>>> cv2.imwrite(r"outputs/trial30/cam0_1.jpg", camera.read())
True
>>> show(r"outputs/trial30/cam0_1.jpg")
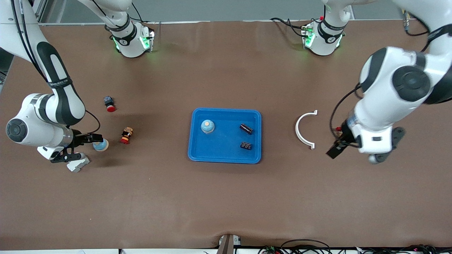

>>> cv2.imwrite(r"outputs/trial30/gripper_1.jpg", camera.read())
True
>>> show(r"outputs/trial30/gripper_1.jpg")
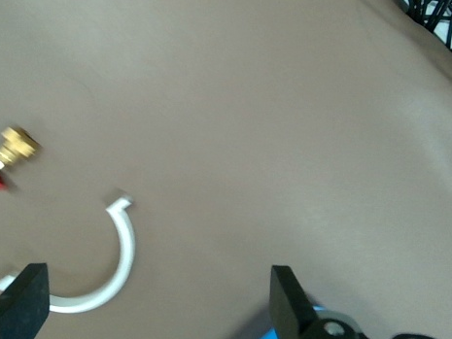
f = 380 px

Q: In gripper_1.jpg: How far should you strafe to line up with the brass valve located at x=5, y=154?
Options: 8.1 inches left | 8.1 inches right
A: 8.1 inches left
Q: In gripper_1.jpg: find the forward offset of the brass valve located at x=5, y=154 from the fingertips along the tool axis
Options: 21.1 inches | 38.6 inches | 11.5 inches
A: 11.5 inches
